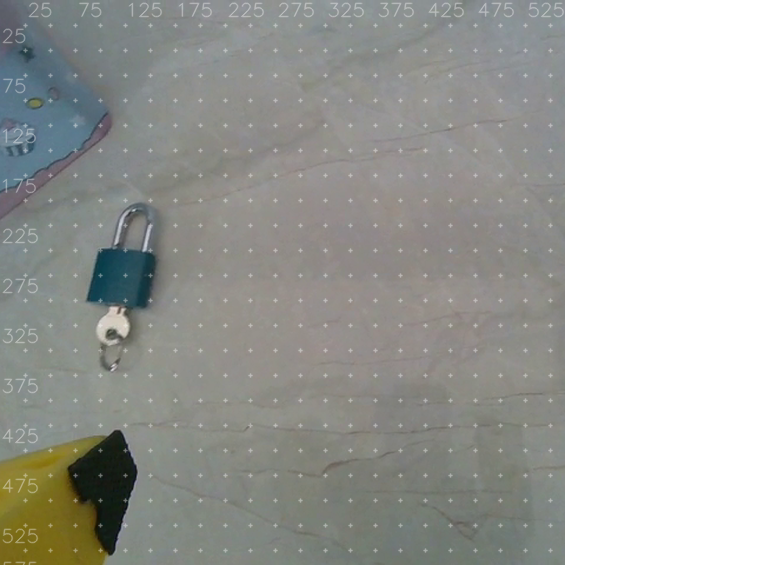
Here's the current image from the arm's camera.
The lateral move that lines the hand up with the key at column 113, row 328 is 10 cm to the left.
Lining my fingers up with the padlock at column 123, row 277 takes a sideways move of 10 cm to the left.
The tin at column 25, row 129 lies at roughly 20 cm from the camera.
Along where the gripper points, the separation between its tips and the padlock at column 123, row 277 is 11 cm.
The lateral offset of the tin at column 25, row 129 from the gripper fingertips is 14 cm to the left.
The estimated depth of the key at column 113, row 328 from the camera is 20 cm.
